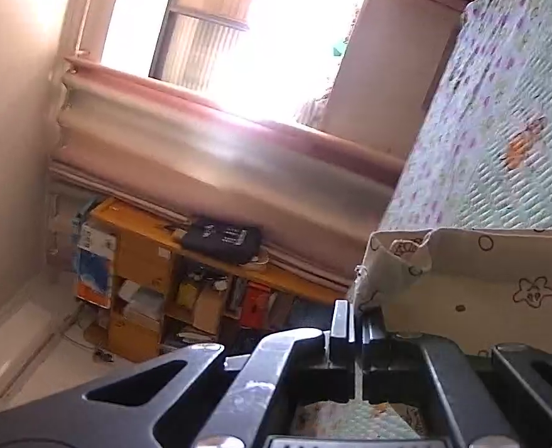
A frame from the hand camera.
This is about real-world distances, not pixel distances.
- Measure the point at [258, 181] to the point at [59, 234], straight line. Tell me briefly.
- It comes to 5.3 ft.
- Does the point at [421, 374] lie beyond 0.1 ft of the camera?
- Yes.
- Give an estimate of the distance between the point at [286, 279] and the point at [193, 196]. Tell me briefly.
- Somewhere around 2.4 ft.
